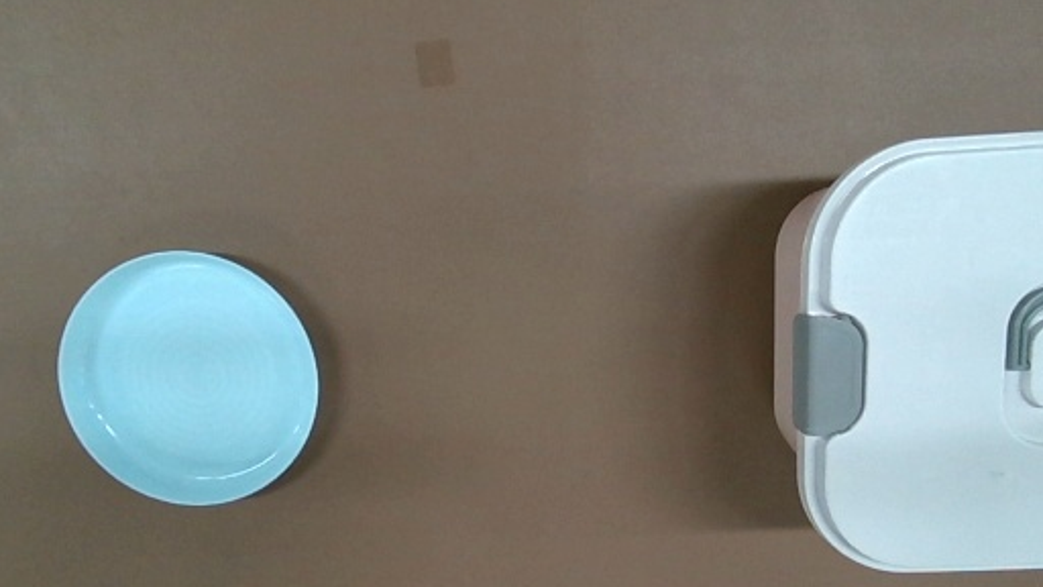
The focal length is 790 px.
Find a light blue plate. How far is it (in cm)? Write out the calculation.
Pixel: (186, 361)
Edge pixels: (94, 284), (281, 471)
Size in the image = √((281 - 94)² + (471 - 284)²) = 264 px
Real size ≈ 18.5 cm
Depth = focal length · real size / size in the image = 790 · 18.5 / 264 = 55.4 cm
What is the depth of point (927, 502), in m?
0.422
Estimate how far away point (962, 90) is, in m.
0.535
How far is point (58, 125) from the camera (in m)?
0.544
